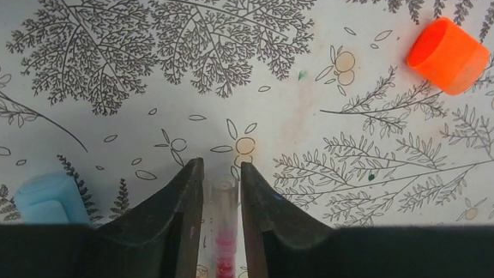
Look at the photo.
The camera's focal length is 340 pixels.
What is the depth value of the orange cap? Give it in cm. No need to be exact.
15
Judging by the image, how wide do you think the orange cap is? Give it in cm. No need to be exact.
3
